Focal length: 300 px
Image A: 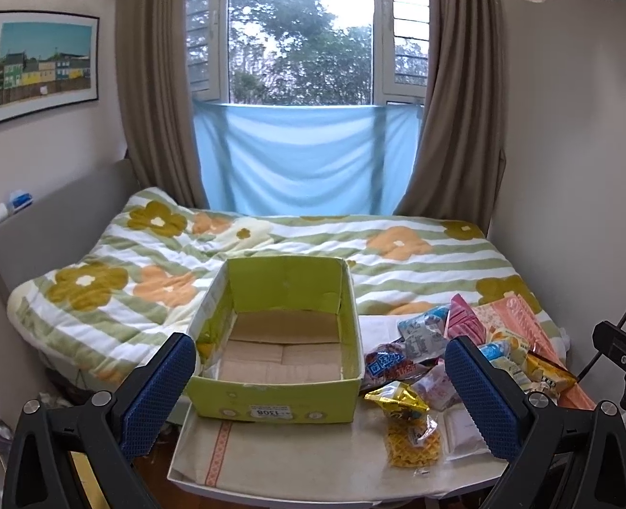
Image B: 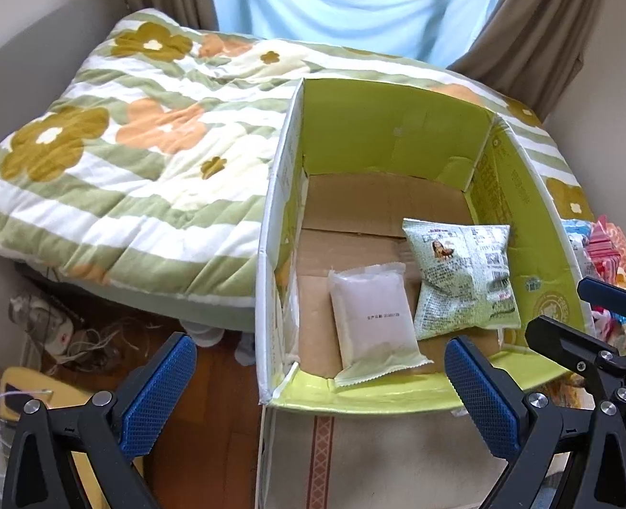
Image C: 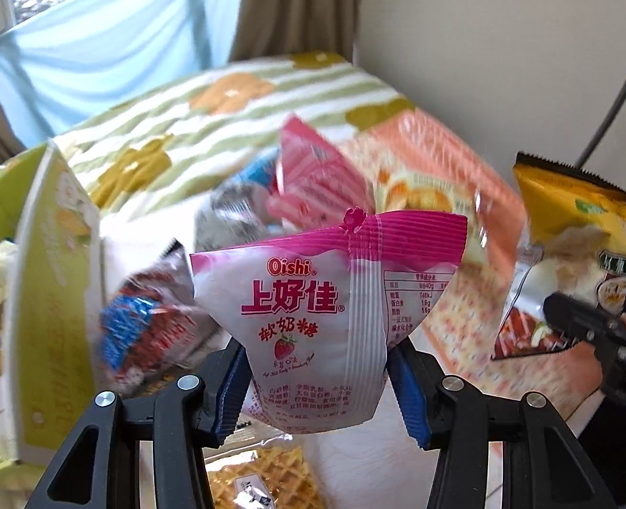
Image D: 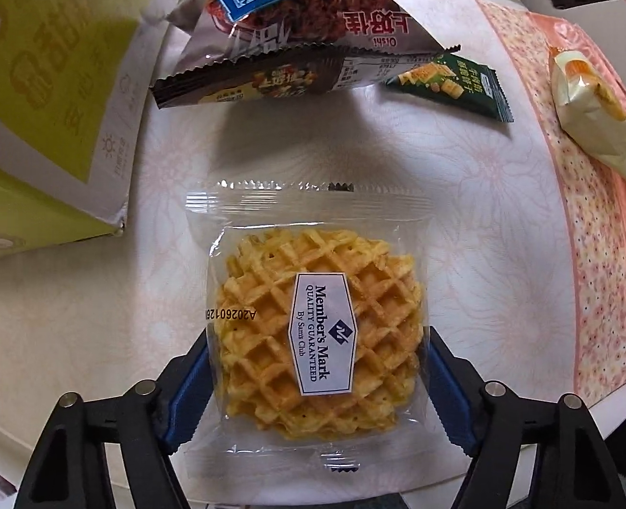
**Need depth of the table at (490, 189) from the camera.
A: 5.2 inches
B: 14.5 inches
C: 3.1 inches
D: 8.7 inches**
A

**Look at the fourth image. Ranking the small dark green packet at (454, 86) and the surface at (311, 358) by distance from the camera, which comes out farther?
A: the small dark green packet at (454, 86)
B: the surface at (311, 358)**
A

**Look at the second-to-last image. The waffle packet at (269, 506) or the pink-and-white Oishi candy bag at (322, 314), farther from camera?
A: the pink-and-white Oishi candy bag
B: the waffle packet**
B

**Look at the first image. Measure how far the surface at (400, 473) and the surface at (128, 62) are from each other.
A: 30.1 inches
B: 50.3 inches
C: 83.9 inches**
C

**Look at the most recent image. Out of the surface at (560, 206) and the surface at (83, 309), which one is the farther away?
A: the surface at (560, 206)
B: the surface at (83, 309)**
A

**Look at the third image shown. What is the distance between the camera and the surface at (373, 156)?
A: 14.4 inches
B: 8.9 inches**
A

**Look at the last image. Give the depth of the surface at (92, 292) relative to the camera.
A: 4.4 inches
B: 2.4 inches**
A

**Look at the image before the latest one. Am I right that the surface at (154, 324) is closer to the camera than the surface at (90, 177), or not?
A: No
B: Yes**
B

